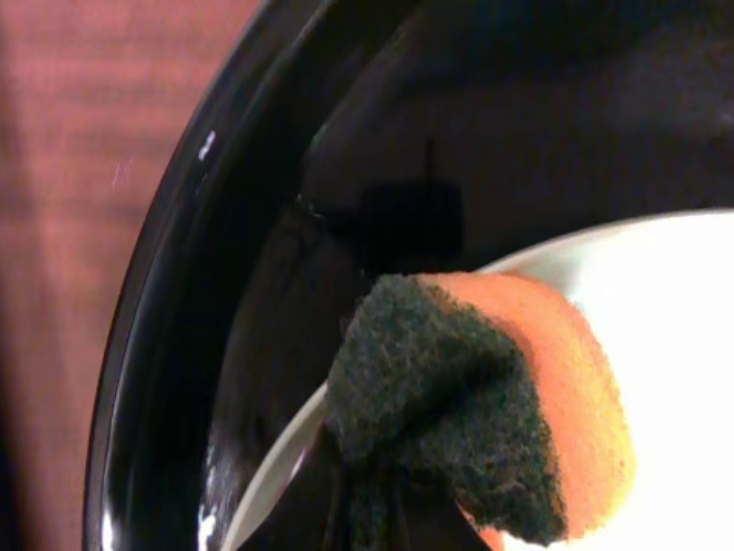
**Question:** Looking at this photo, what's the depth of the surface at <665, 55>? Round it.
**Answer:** 9 cm

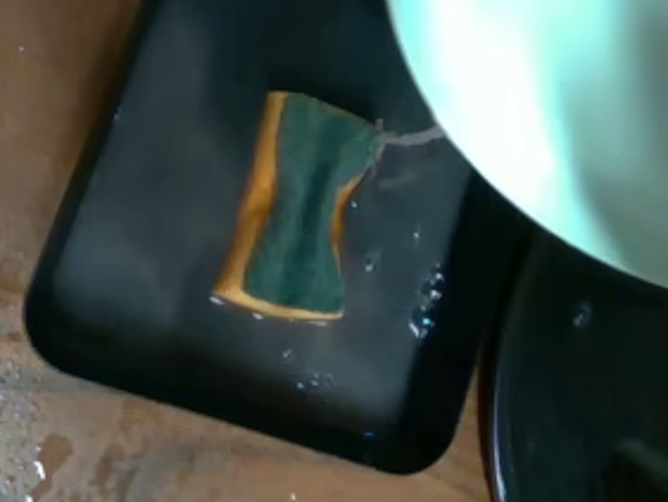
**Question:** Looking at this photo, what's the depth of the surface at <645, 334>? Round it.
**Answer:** 43 cm

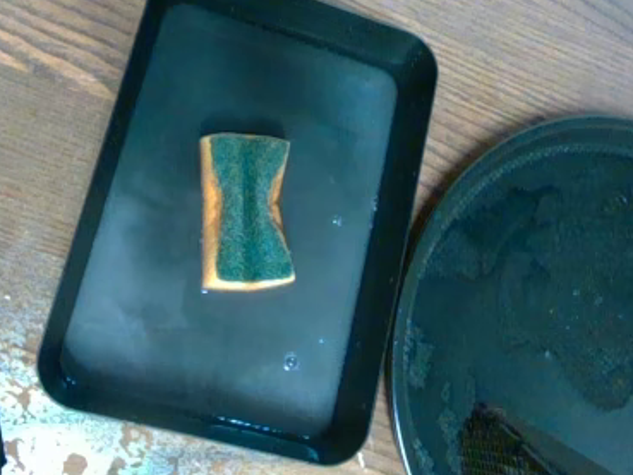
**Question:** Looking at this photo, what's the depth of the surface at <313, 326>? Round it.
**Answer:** 36 cm

